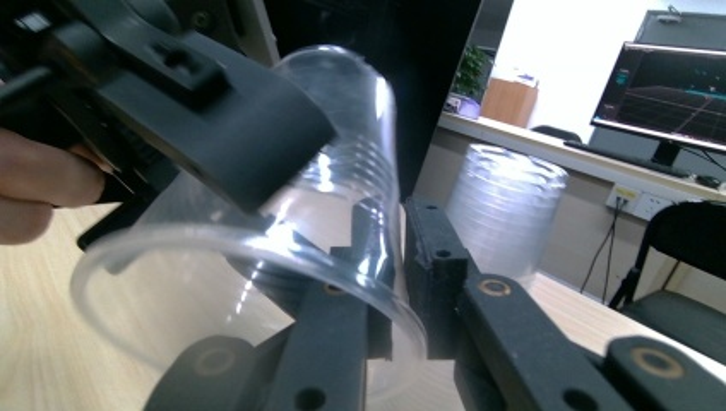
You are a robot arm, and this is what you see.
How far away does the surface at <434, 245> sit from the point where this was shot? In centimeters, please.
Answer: Close to 8.2 cm.
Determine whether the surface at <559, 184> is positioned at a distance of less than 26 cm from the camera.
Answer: Yes.
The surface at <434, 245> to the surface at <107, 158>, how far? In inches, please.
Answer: Around 4.7 in, point to point.
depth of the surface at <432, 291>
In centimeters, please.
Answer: Roughly 7.6 cm from the viewpoint.
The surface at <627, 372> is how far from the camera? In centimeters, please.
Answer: About 5.0 cm from the camera.
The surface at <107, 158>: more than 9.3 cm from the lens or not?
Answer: Yes.
